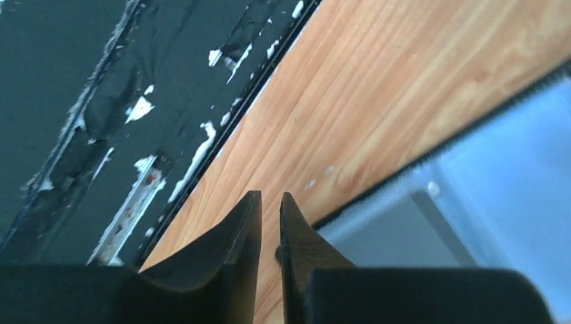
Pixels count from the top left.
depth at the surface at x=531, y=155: 160 mm.
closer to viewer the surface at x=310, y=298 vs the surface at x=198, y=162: The surface at x=310, y=298.
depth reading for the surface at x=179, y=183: 191 mm.
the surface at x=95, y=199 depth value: 198 mm.
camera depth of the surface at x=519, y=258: 172 mm.
